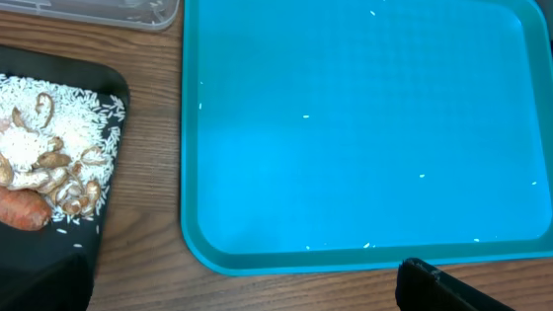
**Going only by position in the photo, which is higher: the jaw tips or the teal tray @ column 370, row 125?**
the teal tray @ column 370, row 125

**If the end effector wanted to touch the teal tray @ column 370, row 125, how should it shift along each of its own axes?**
right: 12.5 cm, down: 4.0 cm, forward: 23.0 cm

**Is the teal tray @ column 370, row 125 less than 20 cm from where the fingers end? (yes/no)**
no

